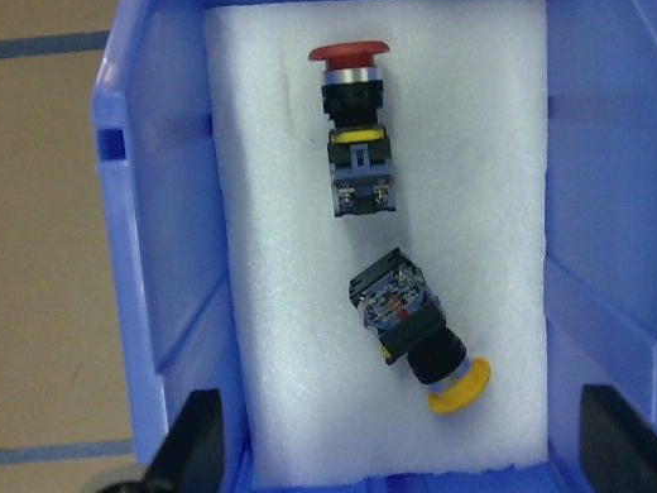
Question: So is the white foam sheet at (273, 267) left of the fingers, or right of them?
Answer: Left

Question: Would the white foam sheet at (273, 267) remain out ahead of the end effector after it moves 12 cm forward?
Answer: Yes

